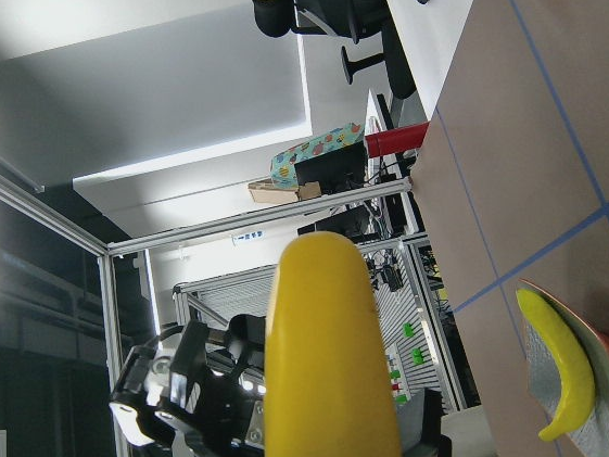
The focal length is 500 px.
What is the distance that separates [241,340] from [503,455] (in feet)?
3.695

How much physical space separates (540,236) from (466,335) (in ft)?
1.896

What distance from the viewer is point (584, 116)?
59.2 centimetres

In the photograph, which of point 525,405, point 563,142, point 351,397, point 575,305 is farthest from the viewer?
point 525,405

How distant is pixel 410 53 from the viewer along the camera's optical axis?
1.525 meters

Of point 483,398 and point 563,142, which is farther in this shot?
point 483,398

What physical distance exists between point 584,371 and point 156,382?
0.563 m

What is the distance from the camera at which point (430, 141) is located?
3.956ft

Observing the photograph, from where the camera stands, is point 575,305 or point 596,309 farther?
point 575,305

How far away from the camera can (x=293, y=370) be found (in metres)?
0.138

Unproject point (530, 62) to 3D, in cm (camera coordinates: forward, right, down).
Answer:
(68.1, 30.3, -22.4)

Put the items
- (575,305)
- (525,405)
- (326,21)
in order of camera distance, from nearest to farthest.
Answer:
(575,305)
(525,405)
(326,21)

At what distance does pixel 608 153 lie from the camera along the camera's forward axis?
1.855ft

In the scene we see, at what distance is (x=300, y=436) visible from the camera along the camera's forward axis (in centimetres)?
13.1

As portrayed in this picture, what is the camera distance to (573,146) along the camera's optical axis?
2.058ft

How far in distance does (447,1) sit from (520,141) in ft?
1.842

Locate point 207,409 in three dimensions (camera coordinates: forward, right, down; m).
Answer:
(0.265, -0.052, 0.097)

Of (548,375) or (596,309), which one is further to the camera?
(548,375)

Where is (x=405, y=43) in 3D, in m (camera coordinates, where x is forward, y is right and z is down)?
(1.563, 0.313, -0.573)

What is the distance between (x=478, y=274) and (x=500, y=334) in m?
0.133

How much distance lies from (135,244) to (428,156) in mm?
893

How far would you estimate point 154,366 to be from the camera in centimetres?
24.7

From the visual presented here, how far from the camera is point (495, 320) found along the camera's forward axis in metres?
1.042
